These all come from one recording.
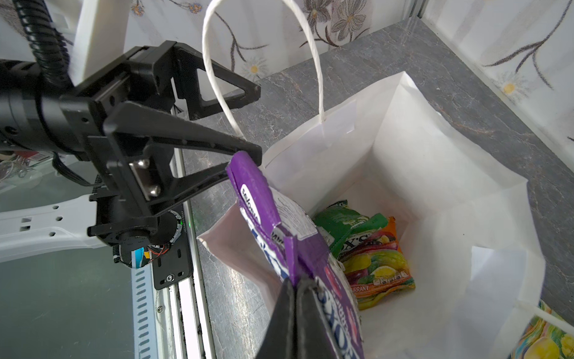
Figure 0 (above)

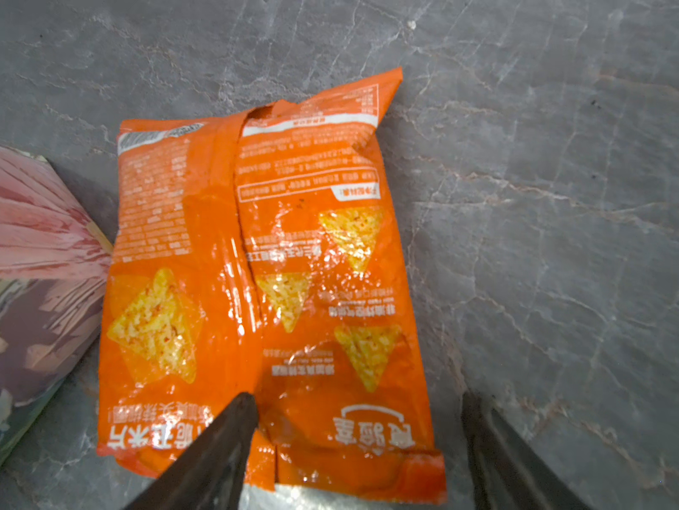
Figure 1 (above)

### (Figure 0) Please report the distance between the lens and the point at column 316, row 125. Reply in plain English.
The camera sees the point at column 316, row 125 at a depth of 17.2 cm.

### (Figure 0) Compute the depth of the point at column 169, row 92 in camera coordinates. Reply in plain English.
The distance from the camera to the point at column 169, row 92 is 18.7 cm.

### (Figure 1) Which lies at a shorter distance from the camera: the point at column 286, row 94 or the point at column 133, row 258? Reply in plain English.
Of the point at column 133, row 258 and the point at column 286, row 94, the one nearer the lens is the point at column 133, row 258.

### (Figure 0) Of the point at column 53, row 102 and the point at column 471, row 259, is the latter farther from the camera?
Yes.

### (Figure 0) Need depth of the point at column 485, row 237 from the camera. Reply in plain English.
The distance from the camera to the point at column 485, row 237 is 15.8 cm.

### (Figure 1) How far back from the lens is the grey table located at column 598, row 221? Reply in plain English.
The grey table located at column 598, row 221 has a depth from the camera of 9.5 cm.

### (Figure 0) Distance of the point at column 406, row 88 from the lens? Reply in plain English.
The point at column 406, row 88 appears at a camera distance of 17.1 cm.

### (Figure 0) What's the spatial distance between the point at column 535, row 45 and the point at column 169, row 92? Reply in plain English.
A string stretched from the point at column 535, row 45 to the point at column 169, row 92 would measure 63.6 cm.

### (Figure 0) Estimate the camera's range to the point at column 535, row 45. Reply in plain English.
The point at column 535, row 45 has a depth from the camera of 37.2 cm.

